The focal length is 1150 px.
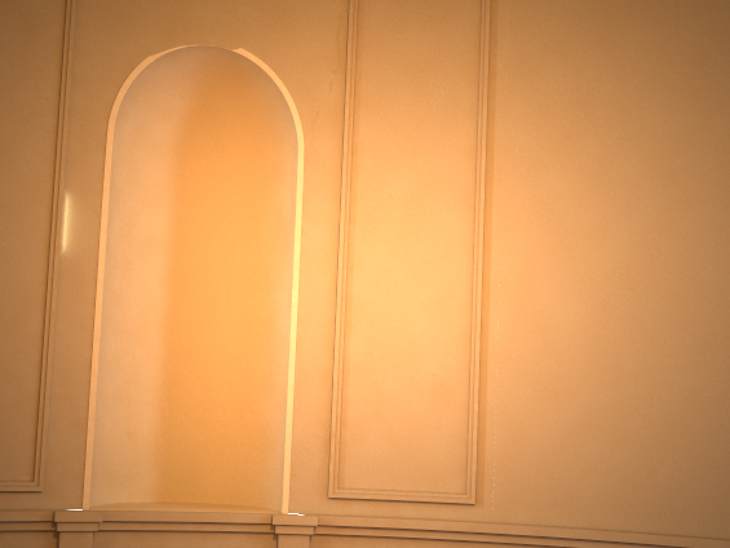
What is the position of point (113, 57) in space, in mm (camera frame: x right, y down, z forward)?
(-1202, -1031, 5479)

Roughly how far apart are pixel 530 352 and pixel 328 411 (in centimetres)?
101

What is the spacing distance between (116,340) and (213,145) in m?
1.16

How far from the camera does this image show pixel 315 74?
5.73 meters

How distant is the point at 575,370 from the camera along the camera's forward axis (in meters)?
5.44

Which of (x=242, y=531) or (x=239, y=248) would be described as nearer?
(x=242, y=531)

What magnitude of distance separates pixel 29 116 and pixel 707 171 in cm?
314

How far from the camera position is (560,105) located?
562cm

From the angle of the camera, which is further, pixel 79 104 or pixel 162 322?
pixel 162 322

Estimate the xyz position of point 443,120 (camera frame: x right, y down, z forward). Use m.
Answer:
(0.39, -0.76, 5.71)

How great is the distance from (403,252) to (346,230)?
30 cm

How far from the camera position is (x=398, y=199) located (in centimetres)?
567

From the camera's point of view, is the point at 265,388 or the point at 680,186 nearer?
the point at 680,186

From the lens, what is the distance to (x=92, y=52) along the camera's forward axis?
544cm

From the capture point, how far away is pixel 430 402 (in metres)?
5.54

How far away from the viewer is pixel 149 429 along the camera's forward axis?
5779mm

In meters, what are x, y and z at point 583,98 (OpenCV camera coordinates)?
(1.06, -0.85, 5.60)

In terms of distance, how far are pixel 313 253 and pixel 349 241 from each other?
189 mm

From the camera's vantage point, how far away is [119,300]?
567cm

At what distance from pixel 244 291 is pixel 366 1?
159 cm

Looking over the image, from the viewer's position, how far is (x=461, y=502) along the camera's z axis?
17.9ft
